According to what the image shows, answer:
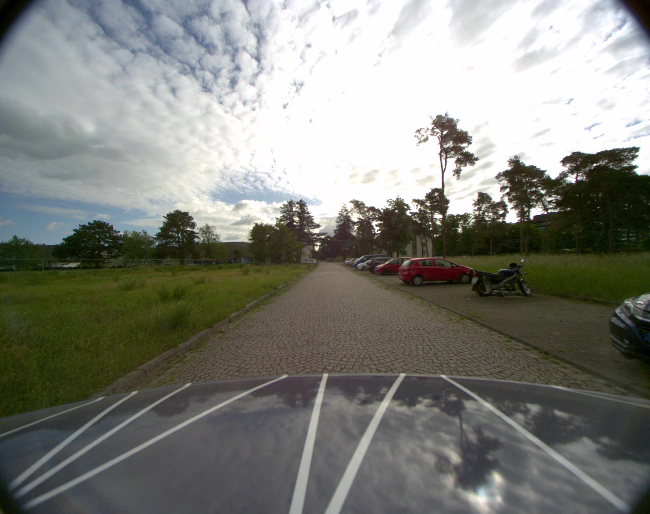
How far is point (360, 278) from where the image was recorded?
17997 millimetres

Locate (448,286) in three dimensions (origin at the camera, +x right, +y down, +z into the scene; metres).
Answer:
(6.78, 1.48, 12.66)

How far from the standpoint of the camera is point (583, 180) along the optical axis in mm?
43829

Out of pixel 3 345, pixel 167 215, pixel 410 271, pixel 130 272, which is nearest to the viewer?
pixel 3 345

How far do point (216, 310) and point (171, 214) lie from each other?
87746 millimetres

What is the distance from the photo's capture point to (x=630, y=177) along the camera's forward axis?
3512 centimetres

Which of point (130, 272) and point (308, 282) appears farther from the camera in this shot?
point (130, 272)

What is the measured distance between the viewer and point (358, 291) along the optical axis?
11033 mm

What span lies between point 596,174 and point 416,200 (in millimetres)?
40437

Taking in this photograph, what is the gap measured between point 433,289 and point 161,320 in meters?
11.3

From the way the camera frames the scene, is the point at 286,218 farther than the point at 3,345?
Yes

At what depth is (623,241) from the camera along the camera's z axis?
241 feet

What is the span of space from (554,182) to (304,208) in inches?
2277

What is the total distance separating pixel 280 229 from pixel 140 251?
5662cm

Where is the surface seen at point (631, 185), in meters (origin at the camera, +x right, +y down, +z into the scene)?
(45.44, -11.06, 34.02)

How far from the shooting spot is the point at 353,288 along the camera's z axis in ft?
40.3

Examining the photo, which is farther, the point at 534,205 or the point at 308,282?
the point at 534,205

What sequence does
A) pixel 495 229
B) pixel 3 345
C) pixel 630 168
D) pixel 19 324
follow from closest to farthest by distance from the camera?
pixel 3 345
pixel 19 324
pixel 630 168
pixel 495 229

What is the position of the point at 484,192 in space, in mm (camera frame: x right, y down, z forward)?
(51053, -21483, 73501)

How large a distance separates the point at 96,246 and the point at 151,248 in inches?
802

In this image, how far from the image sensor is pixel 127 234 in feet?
257

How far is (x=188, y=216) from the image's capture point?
78.9 meters

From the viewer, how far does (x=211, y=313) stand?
6.27m
